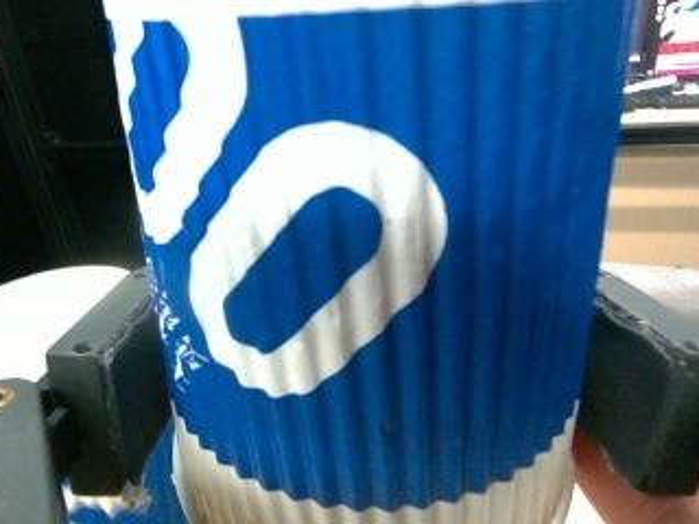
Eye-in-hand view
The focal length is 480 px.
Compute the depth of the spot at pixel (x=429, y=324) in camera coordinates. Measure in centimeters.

5.3 centimetres

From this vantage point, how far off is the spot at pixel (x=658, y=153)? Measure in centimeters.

128.3 centimetres

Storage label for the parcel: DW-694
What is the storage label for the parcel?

The parcel's storage label is DW-694.

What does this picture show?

It shows a close-up of a ridged blue and white cup held between two dark gripper jaws.

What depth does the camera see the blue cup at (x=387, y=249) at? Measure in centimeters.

4.9 centimetres

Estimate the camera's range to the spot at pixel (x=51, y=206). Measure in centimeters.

122.8 centimetres

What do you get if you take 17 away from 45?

Twenty-eight

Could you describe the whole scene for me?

A blue and white ridged paper cup fills most of the view, with a bold white loop printed on its side. Dark gripper jaws hold it from the left and right, and part of another blue and white item shows at the lower left. Behind it are a white surface, a dark area on the left and part of what looks like a lit screen at the upper right.

